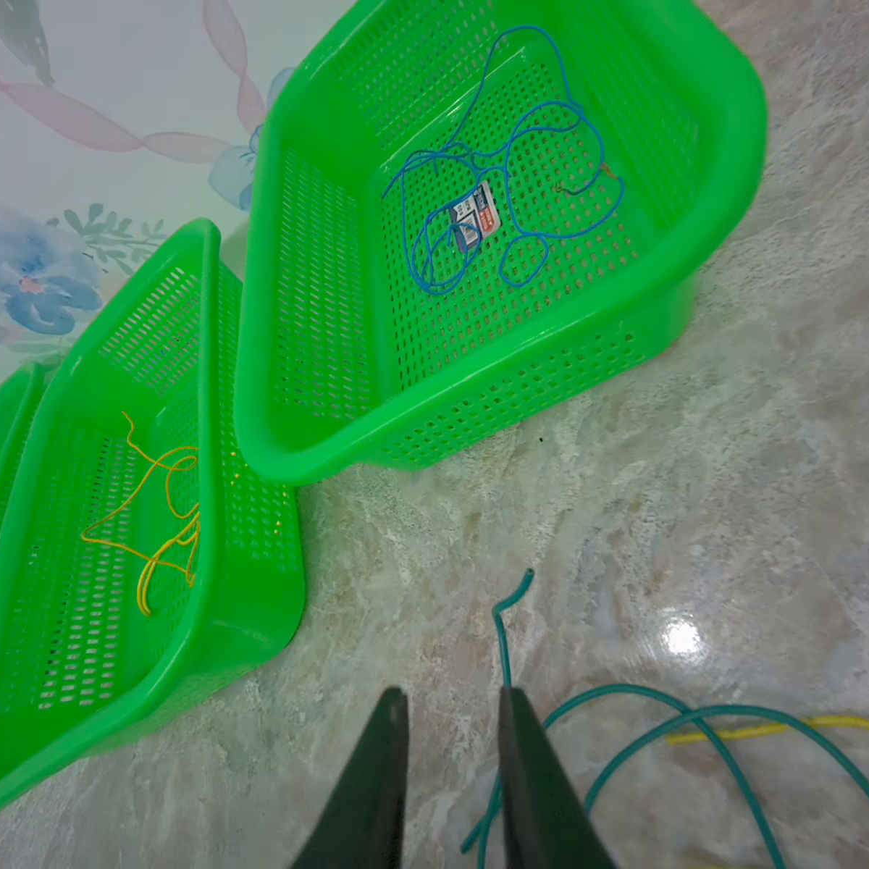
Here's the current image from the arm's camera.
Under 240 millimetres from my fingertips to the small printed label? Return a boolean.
False
